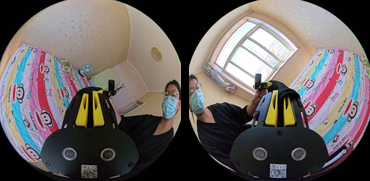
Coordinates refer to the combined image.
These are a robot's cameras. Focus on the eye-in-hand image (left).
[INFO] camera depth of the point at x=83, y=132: 5 cm
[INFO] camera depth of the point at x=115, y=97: 242 cm
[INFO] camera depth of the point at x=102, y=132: 5 cm
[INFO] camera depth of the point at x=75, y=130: 5 cm
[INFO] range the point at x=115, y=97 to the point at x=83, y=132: 265 cm
